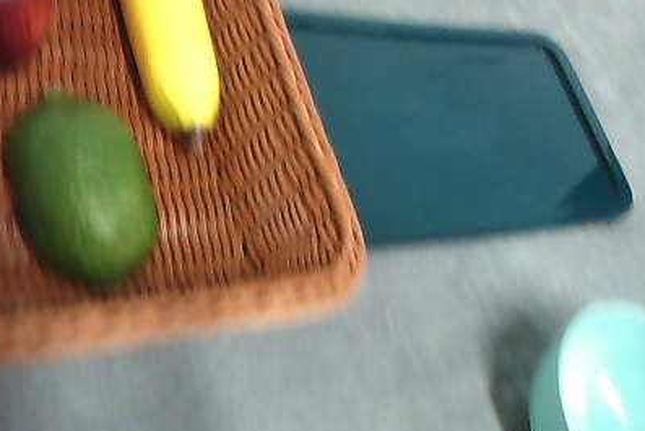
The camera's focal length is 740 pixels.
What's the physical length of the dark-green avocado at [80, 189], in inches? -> 3.3 inches
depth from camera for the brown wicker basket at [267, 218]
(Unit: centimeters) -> 36.2 centimeters
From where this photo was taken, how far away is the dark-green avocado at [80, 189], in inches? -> 11.2 inches
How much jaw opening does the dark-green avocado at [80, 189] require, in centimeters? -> 5.3 centimeters
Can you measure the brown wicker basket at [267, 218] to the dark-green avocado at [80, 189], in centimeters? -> 9.8 centimeters
